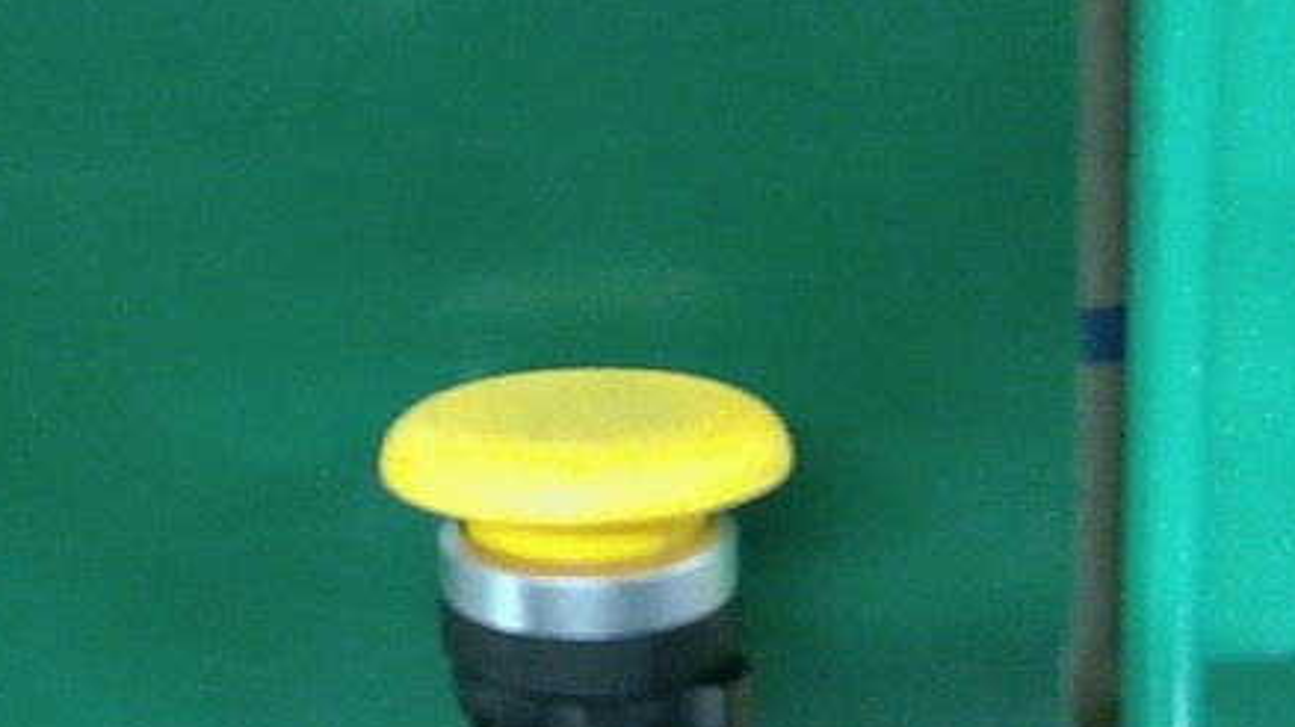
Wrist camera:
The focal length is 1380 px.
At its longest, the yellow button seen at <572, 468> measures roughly 4.4 centimeters.
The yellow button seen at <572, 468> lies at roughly 13.8 centimeters from the camera.
